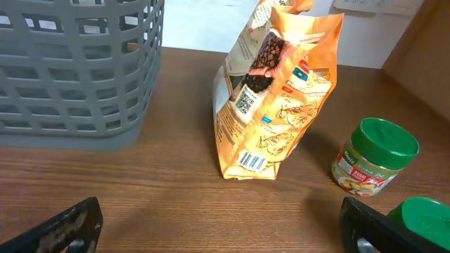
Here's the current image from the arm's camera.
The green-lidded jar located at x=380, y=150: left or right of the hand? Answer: right
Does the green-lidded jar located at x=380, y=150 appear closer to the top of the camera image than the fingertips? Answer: yes
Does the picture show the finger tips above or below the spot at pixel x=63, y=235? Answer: above
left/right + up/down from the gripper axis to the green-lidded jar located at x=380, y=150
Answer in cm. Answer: 17.3 right / 5.7 down
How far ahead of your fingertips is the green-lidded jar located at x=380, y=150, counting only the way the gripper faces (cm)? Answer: 14.5
